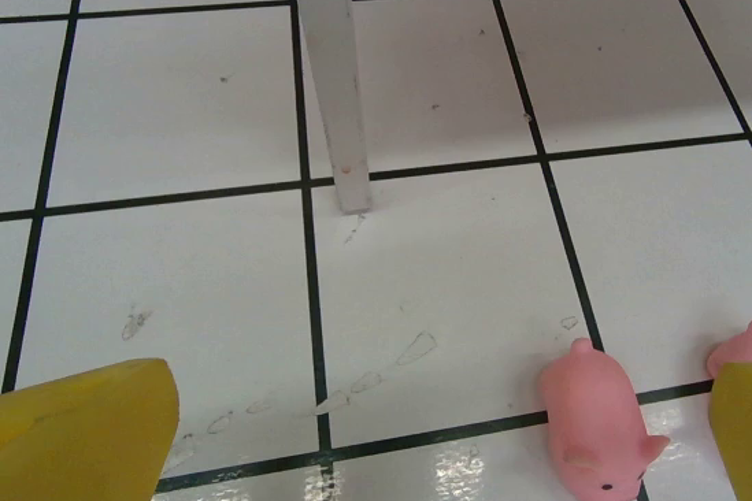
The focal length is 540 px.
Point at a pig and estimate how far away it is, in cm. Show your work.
Pixel: (596, 426)
Endpoints: (549, 455), (636, 400)
Size in pixels = √((636 − 549)² + (455 − 400)²) = 103 px
Physical size ≈ 3.2 cm
Depth = focal length × physical size ÷ size in pixels = 540 × 3.2 ÷ 103 = 16.8 cm
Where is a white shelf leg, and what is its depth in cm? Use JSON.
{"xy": [330, 39], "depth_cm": 13.0}
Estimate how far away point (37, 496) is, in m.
0.063
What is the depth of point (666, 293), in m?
0.209
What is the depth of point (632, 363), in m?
0.196
